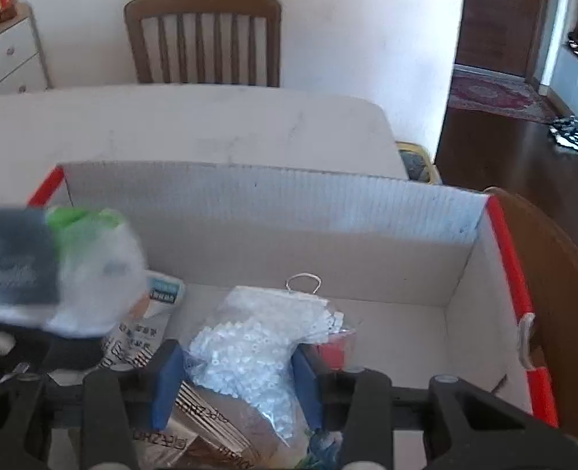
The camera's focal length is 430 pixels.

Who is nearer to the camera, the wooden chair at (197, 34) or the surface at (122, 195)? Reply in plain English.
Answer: That would be the surface at (122, 195).
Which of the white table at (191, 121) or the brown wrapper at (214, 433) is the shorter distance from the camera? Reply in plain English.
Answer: The brown wrapper is nearer the lens.
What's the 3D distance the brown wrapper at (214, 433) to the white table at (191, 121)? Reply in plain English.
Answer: My estimate is 40 centimeters.
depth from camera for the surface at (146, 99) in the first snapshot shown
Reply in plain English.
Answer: Depth: 56 centimeters.
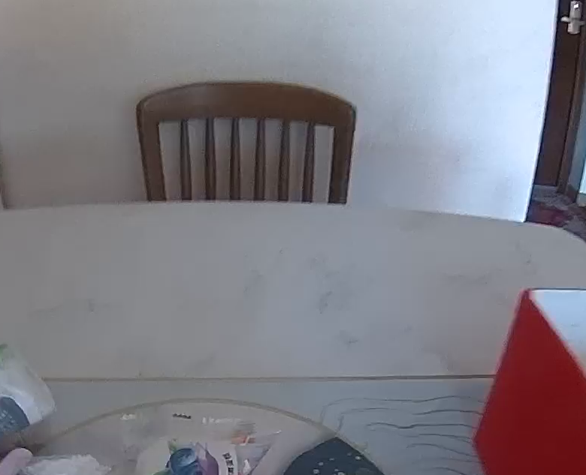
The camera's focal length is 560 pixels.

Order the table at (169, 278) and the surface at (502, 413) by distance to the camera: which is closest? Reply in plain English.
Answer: The surface at (502, 413), I think.
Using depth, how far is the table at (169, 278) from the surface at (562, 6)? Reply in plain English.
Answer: Around 299 centimeters.
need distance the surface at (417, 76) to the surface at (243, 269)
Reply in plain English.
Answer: It comes to 88 centimeters.
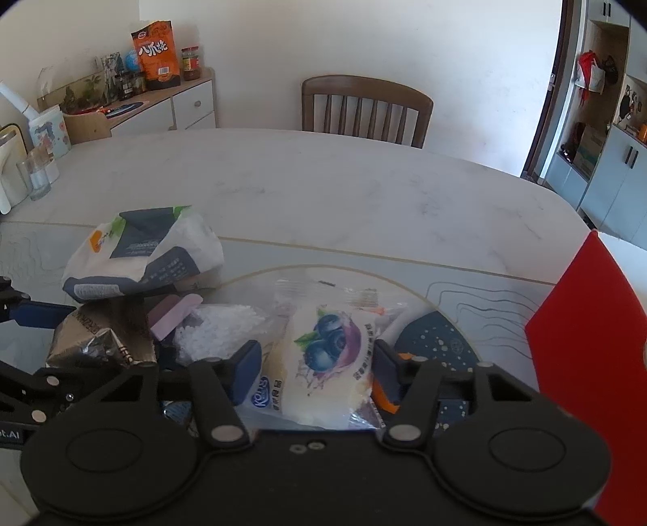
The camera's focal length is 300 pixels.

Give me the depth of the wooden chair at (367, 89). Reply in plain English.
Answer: 87 centimeters, roughly.
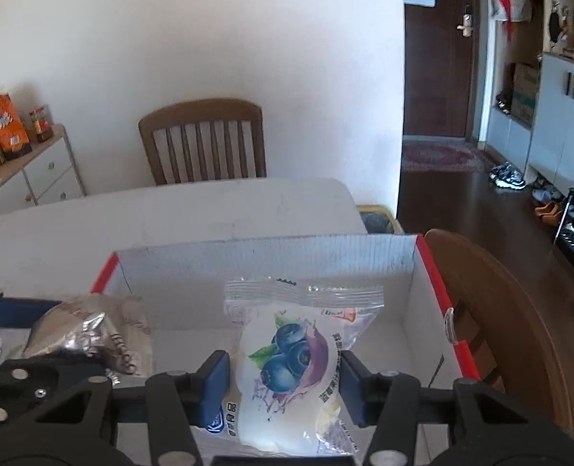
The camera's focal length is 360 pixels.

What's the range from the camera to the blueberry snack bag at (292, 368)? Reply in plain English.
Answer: Somewhere near 13 centimeters.
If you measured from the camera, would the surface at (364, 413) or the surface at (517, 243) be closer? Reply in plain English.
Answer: The surface at (364, 413), I think.
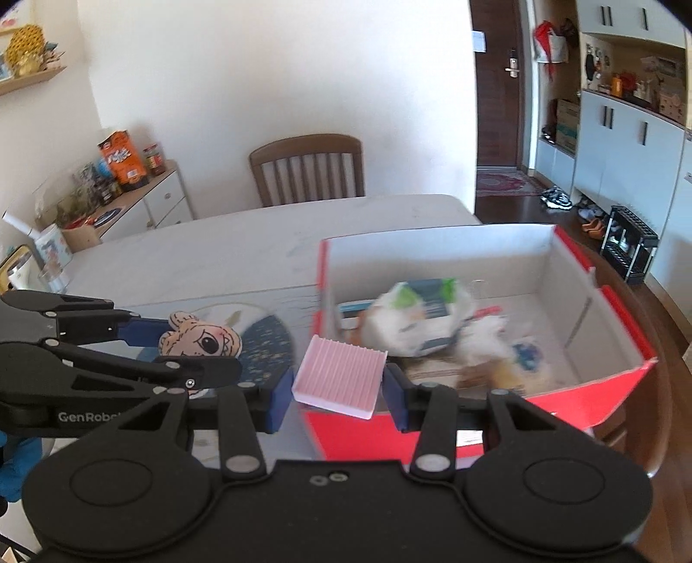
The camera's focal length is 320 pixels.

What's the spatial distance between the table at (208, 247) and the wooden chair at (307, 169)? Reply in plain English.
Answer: The distance is about 76 centimeters.
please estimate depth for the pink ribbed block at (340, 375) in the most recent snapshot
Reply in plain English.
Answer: Looks like 15 centimeters.
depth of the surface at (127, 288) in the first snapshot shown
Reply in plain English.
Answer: The depth is 15 centimeters.
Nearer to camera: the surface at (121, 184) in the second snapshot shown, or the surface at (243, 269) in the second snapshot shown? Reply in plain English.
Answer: The surface at (243, 269) in the second snapshot shown is closer.
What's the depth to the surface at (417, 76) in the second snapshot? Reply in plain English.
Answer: Depth: 121 centimeters.
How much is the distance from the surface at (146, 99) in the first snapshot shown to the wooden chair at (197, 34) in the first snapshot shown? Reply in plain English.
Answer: The distance is about 67 centimeters.
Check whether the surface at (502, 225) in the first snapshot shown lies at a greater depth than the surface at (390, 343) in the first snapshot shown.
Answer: no
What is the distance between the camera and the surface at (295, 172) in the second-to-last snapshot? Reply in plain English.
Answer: Looks like 135 centimeters.
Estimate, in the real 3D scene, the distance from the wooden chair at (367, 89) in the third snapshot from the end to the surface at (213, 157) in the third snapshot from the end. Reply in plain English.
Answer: It comes to 74 centimeters.
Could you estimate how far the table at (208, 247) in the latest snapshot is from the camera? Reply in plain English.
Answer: The depth is 61 centimeters.
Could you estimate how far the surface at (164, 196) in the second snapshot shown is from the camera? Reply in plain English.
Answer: 123 centimeters, roughly.
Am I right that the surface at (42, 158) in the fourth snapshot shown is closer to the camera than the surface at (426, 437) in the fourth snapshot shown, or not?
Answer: no
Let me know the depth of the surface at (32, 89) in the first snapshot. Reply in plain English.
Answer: Roughly 116 centimeters from the viewpoint.
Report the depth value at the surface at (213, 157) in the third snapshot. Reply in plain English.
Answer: 40 centimeters from the camera.
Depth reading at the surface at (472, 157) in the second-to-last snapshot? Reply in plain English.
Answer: 256 centimeters from the camera.
